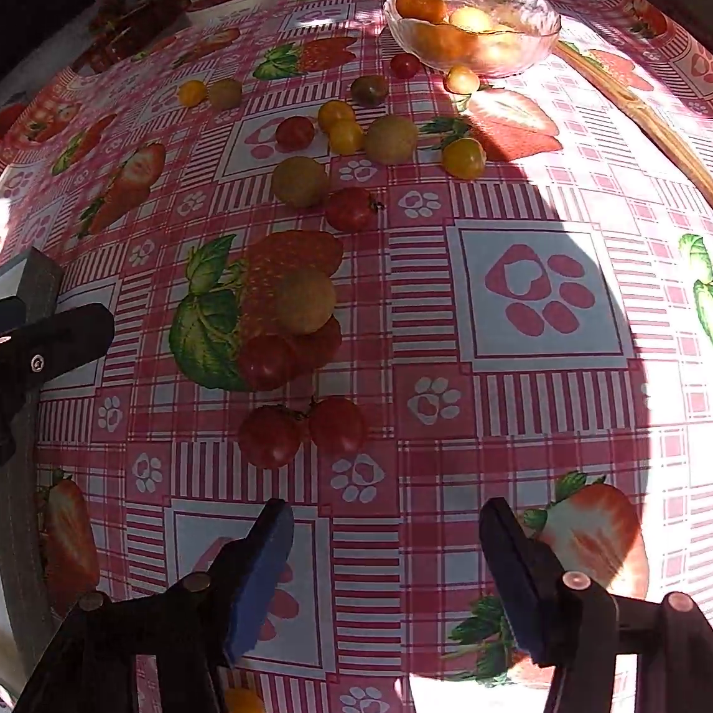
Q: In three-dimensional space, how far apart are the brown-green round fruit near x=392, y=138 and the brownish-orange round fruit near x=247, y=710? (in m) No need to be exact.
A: Close to 0.26 meters.
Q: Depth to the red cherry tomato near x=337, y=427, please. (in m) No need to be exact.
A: Depth: 0.13 meters.
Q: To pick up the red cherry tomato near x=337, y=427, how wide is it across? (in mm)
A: 19 millimeters, roughly.
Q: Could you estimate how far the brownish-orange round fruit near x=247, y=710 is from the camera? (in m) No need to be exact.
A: Approximately 0.11 meters.
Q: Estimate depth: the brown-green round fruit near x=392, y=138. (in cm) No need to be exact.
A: Close to 15 centimeters.
